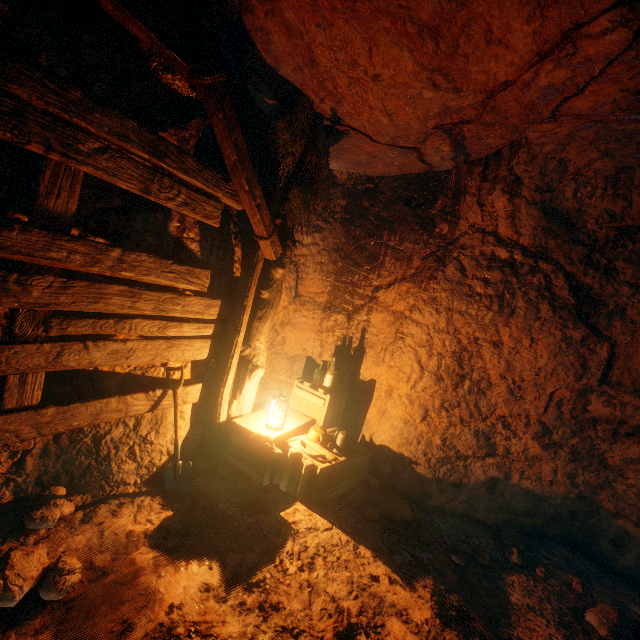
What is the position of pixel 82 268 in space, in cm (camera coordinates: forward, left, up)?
(243, 181, 39)

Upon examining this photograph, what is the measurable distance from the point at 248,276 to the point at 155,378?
1.53m

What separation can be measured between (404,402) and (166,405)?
123 inches

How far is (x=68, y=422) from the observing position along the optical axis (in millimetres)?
2625

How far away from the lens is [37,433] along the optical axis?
2.45 metres

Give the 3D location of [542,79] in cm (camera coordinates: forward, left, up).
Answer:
(250, -174, 188)

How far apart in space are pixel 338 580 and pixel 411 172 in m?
5.18

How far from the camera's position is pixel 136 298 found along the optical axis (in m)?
2.86

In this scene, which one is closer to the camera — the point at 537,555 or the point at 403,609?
the point at 403,609

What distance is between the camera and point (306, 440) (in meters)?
4.04

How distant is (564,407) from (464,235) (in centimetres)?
255

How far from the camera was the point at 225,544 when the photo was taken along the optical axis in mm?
2723

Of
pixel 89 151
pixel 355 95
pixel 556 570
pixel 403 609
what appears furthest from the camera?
pixel 556 570

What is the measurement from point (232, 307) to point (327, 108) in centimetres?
256

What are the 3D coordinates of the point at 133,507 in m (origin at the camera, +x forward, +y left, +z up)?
(2.96, 1.73, -1.74)

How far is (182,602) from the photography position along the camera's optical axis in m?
2.18

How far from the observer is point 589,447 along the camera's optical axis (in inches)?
157

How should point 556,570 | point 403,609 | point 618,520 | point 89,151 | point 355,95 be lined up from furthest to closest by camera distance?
point 618,520 > point 556,570 > point 355,95 > point 403,609 > point 89,151

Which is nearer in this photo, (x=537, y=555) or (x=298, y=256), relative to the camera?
(x=537, y=555)

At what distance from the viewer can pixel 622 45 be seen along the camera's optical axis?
204 centimetres

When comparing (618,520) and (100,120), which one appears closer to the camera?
(100,120)

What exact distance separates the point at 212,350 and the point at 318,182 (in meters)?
2.50

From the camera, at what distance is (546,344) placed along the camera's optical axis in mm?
3990
